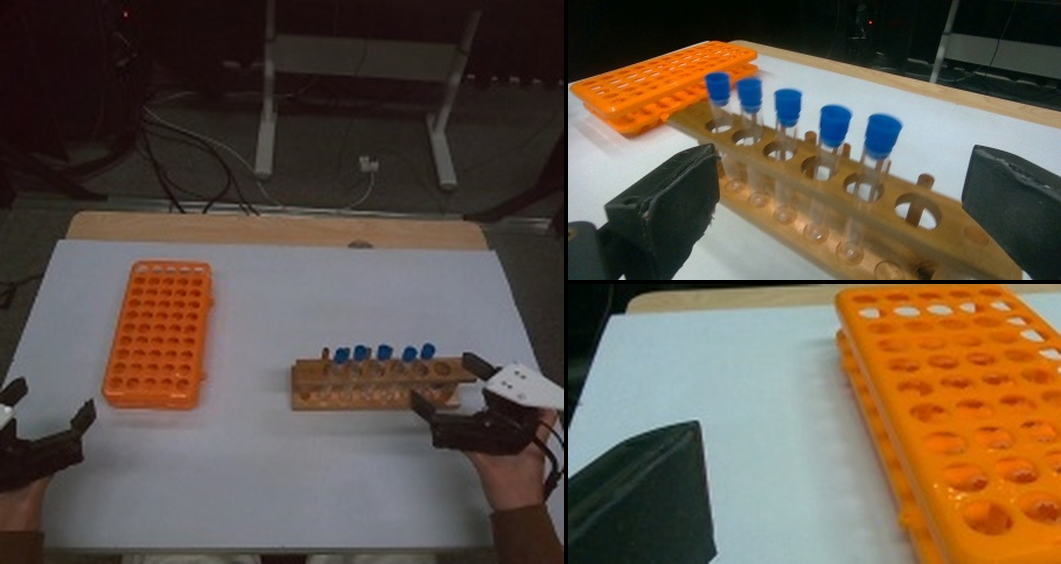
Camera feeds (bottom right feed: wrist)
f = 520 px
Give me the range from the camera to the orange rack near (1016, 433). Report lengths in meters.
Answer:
About 0.220 meters
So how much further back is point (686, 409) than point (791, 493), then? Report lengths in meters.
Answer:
About 0.064 meters
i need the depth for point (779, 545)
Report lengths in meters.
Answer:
About 0.239 meters
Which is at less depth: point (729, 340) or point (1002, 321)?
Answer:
Point (1002, 321)
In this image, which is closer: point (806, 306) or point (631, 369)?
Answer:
Point (631, 369)
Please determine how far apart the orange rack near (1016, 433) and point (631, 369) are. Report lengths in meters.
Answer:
About 0.260 meters
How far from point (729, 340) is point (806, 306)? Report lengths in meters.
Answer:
About 0.113 meters
